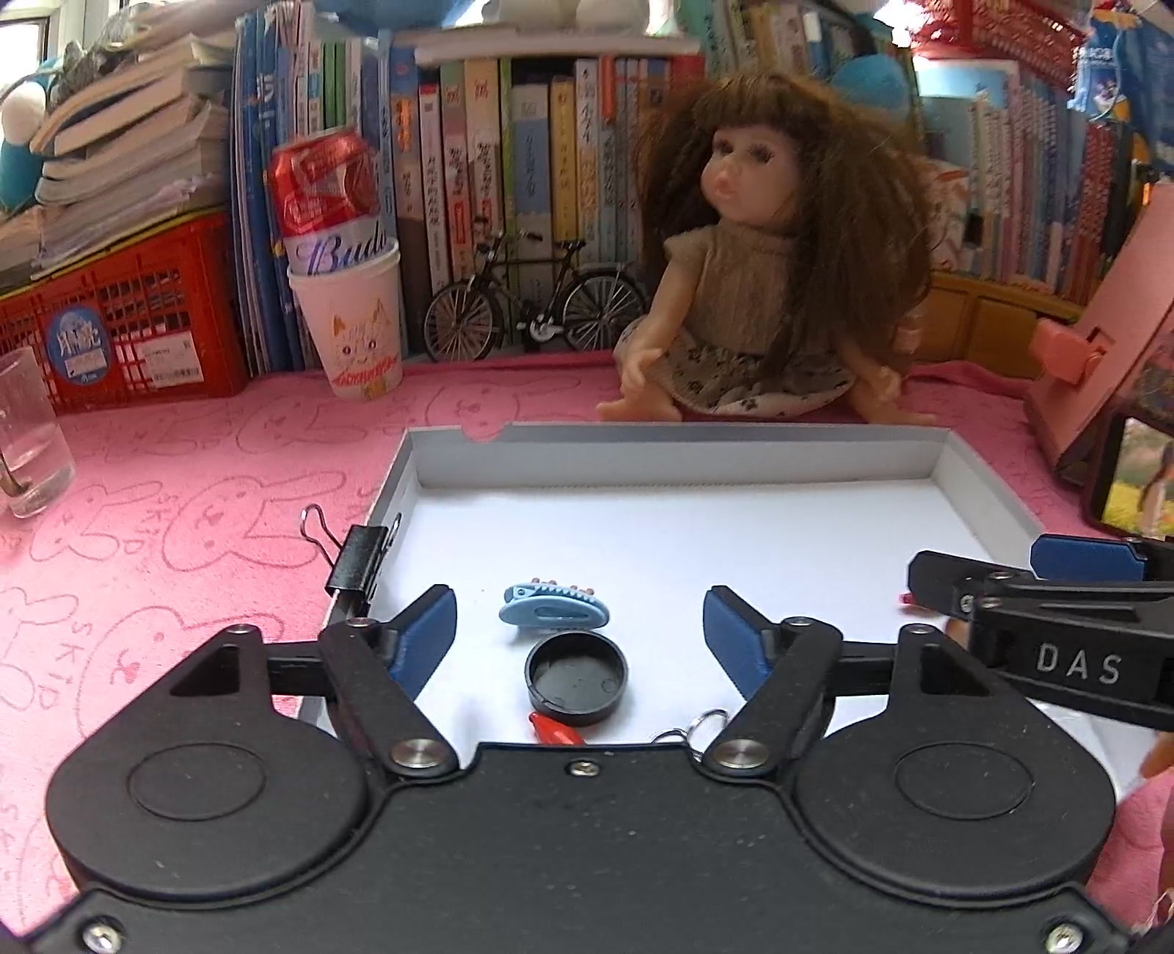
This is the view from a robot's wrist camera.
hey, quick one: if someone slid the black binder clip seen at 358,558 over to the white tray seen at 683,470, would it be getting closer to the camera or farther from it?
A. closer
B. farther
B

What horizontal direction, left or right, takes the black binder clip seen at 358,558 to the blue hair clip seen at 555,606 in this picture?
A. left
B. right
B

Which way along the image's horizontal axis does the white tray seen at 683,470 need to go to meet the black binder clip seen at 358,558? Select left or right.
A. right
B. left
B

